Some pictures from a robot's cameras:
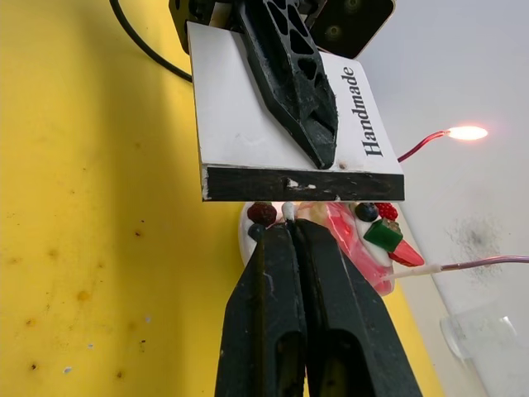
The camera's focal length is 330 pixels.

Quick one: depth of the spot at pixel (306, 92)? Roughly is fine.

Around 11 centimeters.

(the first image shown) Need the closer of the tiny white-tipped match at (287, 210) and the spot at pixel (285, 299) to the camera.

The spot at pixel (285, 299).

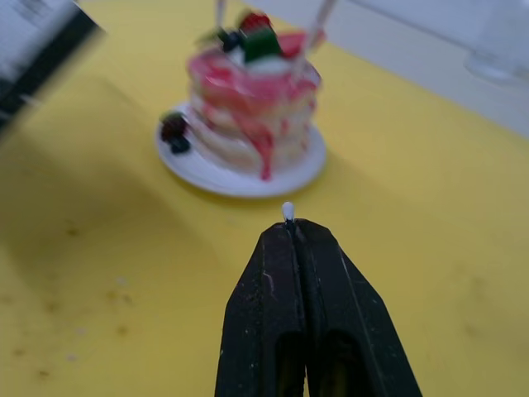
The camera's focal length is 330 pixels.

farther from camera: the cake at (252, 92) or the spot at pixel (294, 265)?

The cake at (252, 92).

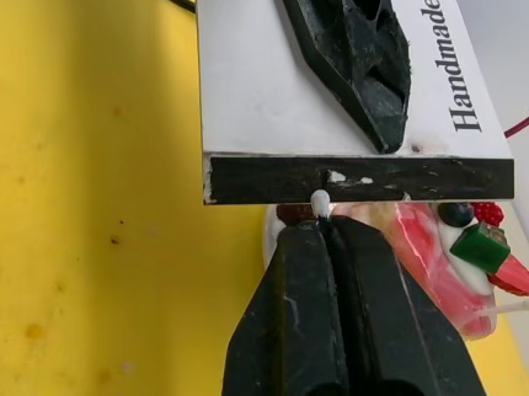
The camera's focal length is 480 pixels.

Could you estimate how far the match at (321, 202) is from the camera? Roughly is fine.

Around 10 centimeters.

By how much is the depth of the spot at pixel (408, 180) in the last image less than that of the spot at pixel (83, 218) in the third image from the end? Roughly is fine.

4 centimeters.

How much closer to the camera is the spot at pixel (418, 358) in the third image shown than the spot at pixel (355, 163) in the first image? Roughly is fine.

5 centimeters.

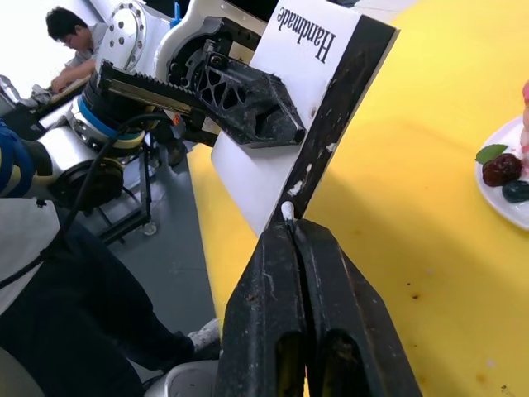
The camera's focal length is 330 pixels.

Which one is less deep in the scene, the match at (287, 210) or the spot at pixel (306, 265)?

The spot at pixel (306, 265).

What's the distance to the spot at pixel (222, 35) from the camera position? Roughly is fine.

Around 15 centimeters.

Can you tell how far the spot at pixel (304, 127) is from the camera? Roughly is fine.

Around 10 centimeters.

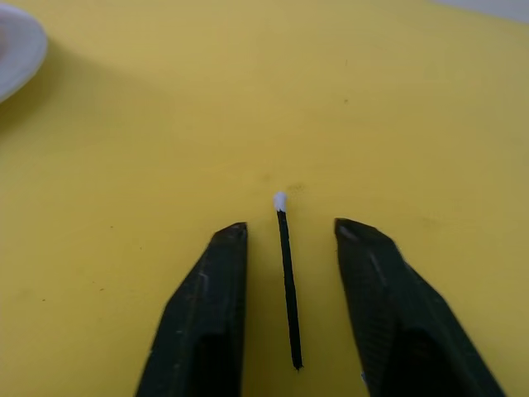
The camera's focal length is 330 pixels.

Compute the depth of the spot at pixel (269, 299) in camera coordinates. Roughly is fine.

Around 9 centimeters.

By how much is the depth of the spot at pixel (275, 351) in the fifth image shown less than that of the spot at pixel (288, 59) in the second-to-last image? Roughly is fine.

3 centimeters.

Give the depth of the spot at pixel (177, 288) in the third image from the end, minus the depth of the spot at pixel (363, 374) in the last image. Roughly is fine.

10 centimeters.

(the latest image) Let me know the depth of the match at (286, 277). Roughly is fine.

Around 10 centimeters.

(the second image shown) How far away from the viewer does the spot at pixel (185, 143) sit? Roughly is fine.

Around 21 centimeters.

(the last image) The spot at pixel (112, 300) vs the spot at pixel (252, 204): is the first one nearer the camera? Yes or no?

Yes.

